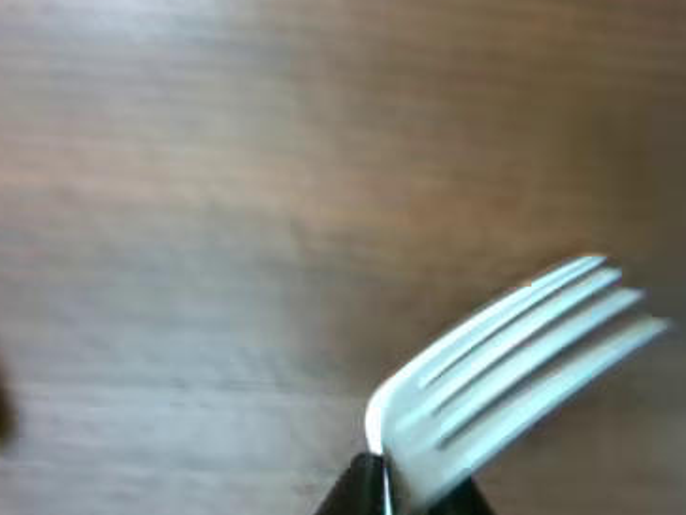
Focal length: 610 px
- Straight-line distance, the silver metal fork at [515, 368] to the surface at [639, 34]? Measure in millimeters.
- I get 52 mm.
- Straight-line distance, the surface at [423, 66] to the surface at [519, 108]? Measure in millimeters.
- I get 15 mm.
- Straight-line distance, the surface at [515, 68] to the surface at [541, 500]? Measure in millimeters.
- I get 74 mm.
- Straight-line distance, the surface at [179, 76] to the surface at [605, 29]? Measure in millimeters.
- I get 60 mm.
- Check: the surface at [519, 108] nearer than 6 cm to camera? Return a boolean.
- False
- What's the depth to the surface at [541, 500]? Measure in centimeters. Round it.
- That's 10 cm.
